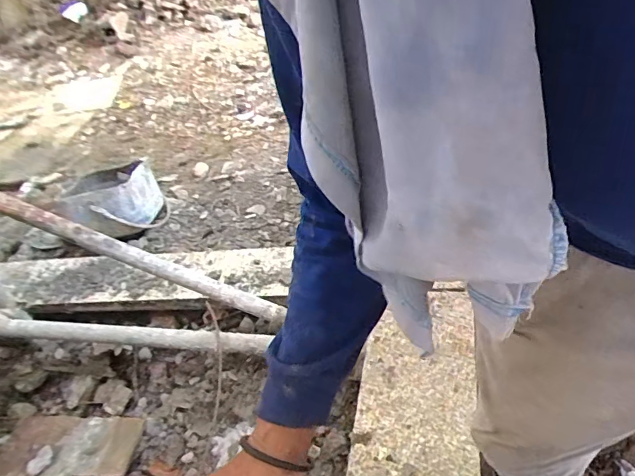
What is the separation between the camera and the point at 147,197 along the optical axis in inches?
68.66

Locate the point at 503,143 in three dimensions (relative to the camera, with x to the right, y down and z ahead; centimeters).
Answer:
(7.2, -3.6, 17.3)

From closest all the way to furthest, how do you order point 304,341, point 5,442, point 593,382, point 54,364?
1. point 304,341
2. point 593,382
3. point 5,442
4. point 54,364

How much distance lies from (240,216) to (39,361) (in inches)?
30.87

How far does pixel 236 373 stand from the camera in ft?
4.066

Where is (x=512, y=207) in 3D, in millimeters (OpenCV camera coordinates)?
(79, -12, 182)

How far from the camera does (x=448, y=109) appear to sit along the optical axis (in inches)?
6.77

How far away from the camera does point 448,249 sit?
7.86 inches

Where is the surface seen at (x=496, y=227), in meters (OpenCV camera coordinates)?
(0.074, -0.004, 0.186)

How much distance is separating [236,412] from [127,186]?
2.816 feet

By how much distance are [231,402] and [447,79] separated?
1.211 meters

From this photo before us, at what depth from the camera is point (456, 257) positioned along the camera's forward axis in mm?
199

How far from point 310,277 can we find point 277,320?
2.878ft

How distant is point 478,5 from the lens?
153 millimetres

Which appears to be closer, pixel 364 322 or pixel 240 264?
pixel 364 322

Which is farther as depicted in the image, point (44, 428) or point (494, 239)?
point (44, 428)

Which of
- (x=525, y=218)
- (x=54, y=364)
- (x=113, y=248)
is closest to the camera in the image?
(x=525, y=218)

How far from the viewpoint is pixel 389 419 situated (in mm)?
965

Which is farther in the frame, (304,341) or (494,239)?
(304,341)

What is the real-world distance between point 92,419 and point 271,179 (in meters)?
1.074

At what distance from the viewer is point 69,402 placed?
53.91 inches

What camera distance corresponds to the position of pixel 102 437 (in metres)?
1.238

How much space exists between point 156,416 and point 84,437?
0.577 ft
